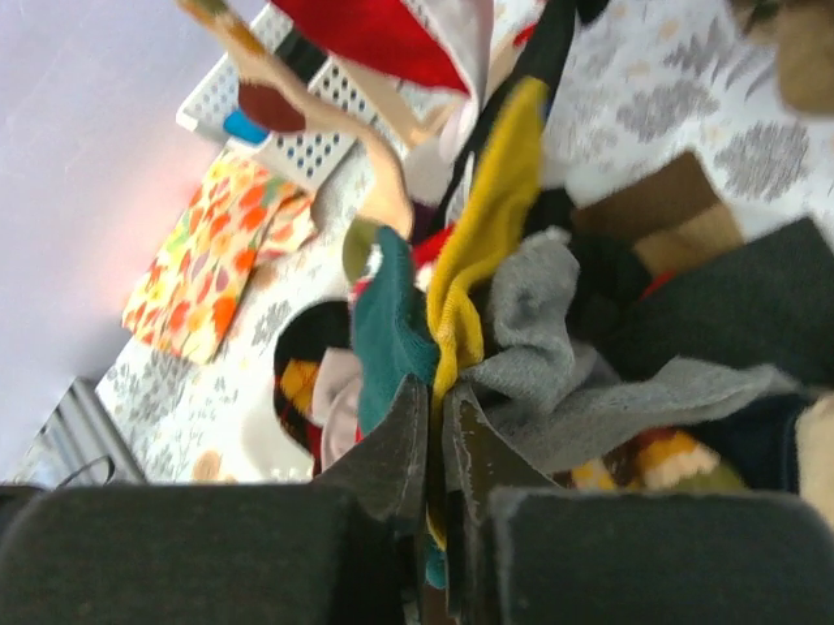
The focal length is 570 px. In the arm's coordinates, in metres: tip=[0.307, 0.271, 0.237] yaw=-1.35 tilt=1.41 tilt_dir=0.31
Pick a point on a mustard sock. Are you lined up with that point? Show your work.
Mustard sock: pixel (484, 235)
Spot straight below the gripper: (640, 519)
Error right in the image ~ 0.015 m (measured parallel to the ground, though from here the point appears left of the landing spot)
Error up in the image ~ 0.047 m
Image right, in the arm's axes = (cos(yaw), sin(yaw)) = (cos(-1.35), sin(-1.35)) = (0.219, -0.976)
Image up, in the arm's axes = (-sin(yaw), cos(yaw)) = (0.976, 0.219)
Move = error right * image right + error up * image up = 0.015 * (0.219, -0.976) + 0.047 * (0.976, 0.219) = (0.049, -0.004) m
Goal = tip + move = (0.307, 0.271) + (0.049, -0.004) = (0.356, 0.267) m
Distance to move = sqrt(0.049**2 + (-0.004)**2) = 0.049 m
Lined up (within 0.02 m)? 0.049 >= 0.02, so no
